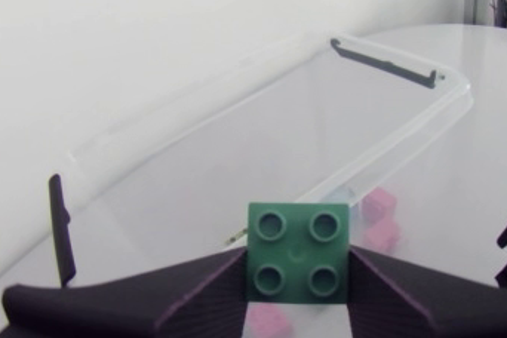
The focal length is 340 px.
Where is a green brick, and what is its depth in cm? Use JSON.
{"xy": [298, 233], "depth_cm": 9.7}
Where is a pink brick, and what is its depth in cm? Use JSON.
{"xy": [380, 199], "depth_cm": 32.8}
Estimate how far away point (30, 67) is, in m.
0.319
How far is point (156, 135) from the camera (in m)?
0.239
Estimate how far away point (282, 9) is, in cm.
59.6
